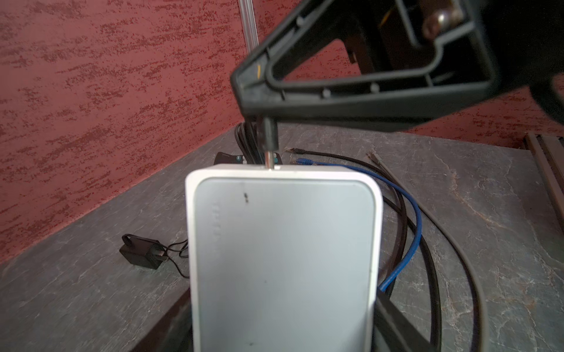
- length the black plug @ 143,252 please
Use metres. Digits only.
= 0.067
